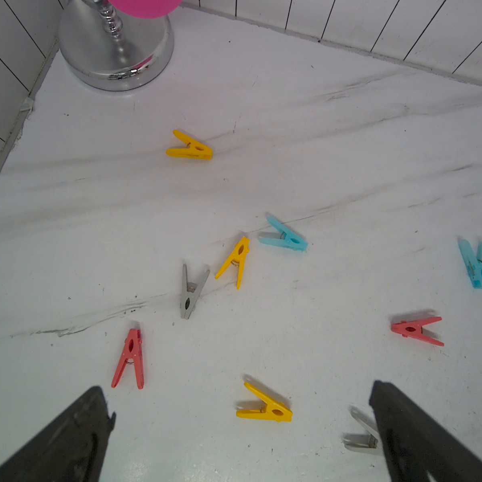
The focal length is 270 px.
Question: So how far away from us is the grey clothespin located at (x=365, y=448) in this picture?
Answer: 27.0 cm

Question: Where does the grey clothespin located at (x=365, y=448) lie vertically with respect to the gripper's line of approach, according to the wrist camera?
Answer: 20.7 cm down

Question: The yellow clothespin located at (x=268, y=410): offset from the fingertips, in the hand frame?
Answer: 3.8 cm right / 17.7 cm down / 10.9 cm forward

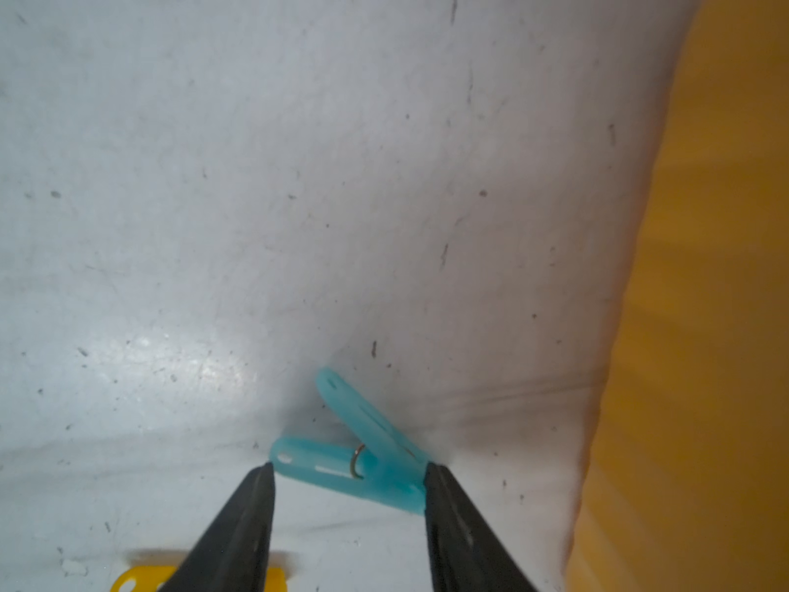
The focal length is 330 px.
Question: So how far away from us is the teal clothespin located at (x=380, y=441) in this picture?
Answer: 10.2 cm

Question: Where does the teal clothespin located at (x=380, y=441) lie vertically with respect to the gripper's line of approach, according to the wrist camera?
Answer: 0.5 cm up

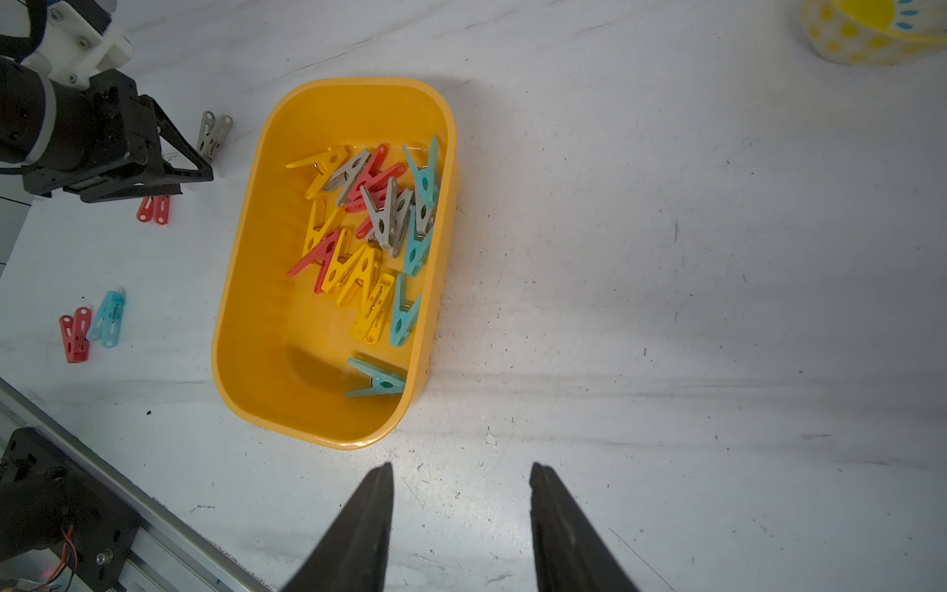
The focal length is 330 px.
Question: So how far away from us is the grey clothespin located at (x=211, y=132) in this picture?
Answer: 36.5 cm

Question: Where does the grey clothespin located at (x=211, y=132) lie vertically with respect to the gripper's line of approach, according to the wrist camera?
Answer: 7.6 cm up

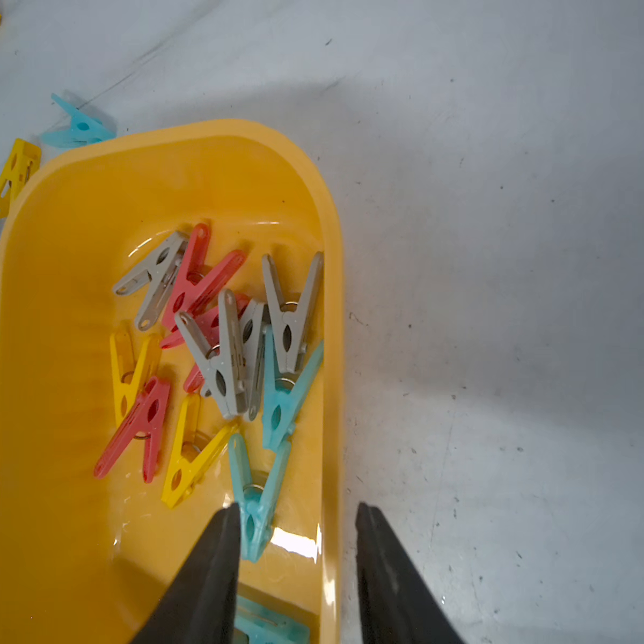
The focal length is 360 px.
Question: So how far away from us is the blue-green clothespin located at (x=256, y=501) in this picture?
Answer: 17.7 cm

